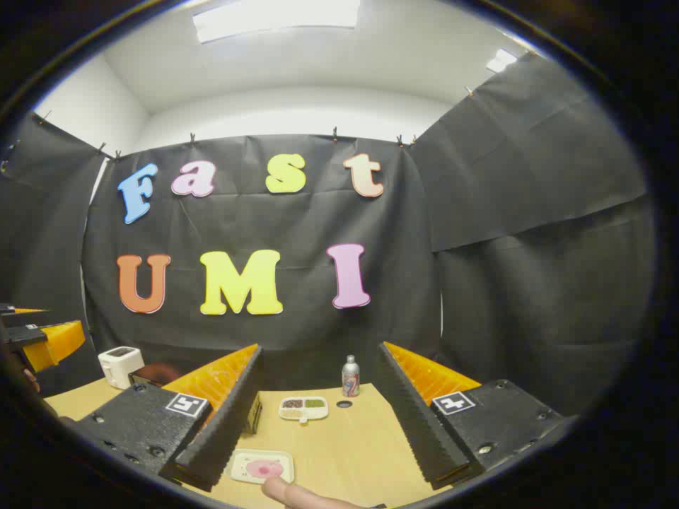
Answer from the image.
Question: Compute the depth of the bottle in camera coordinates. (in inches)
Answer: 27.8

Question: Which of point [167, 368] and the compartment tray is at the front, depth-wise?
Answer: compartment tray

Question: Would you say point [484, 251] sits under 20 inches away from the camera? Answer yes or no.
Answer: No

